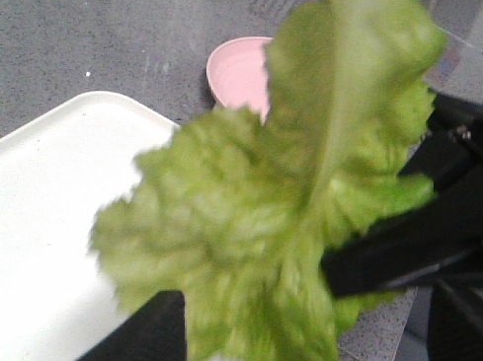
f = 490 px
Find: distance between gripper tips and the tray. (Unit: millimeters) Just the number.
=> 332
